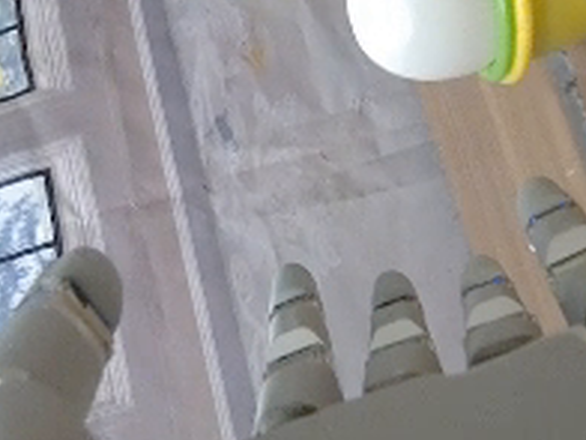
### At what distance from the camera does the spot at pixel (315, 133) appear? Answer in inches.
Approx. 20.4 inches.

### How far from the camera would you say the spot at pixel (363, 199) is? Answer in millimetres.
Approx. 504 millimetres.

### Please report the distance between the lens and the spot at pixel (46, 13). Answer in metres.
Approx. 0.554 metres.

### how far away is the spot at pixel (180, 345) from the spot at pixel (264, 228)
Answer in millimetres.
Approx. 100 millimetres.

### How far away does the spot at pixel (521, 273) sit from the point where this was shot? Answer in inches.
Approx. 14.5 inches.

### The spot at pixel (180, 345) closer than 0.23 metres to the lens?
Nope.

